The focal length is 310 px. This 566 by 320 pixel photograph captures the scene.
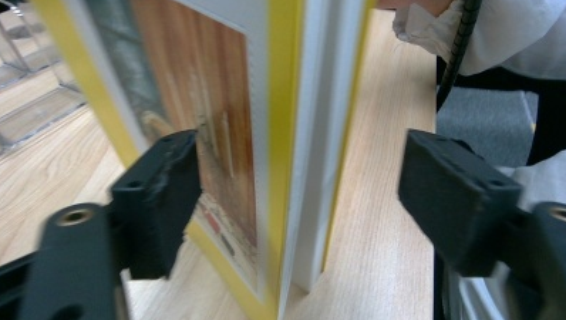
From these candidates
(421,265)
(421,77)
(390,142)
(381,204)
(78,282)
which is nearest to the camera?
(78,282)

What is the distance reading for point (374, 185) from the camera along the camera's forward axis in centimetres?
23.1

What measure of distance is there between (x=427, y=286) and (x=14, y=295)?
0.188 metres

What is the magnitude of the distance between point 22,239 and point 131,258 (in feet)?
0.584

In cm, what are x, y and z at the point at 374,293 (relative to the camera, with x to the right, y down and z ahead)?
(5.2, 7.6, 17.7)

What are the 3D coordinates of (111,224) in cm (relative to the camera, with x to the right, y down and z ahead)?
(-4.0, 1.5, 7.2)

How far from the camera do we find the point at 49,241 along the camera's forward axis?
6.2cm

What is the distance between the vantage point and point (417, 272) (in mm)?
186

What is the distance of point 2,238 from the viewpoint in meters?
0.195

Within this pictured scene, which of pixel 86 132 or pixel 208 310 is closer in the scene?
pixel 208 310

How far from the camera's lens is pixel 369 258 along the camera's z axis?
192 mm

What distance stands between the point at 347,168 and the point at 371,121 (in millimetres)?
67

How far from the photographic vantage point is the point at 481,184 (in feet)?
0.227

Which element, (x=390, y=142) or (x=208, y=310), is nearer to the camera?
(x=208, y=310)

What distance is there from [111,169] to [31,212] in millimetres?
56

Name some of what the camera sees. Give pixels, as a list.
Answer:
- book [292,130]

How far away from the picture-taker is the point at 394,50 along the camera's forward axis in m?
0.380

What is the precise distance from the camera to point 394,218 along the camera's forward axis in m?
0.212
